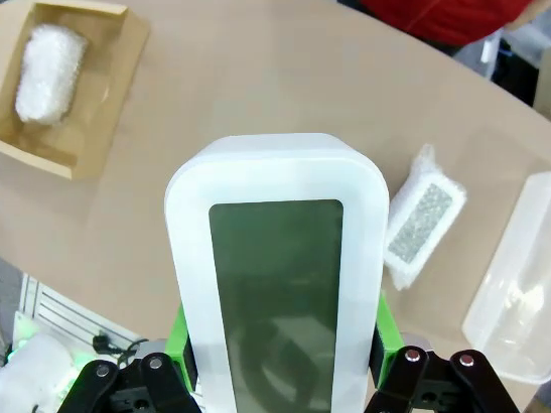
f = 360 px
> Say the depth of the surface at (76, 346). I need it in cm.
70.0
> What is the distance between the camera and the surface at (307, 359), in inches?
4.7
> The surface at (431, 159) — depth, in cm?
47.1
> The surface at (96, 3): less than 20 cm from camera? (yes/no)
no
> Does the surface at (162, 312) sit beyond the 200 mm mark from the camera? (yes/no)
yes
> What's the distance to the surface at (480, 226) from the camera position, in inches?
20.5
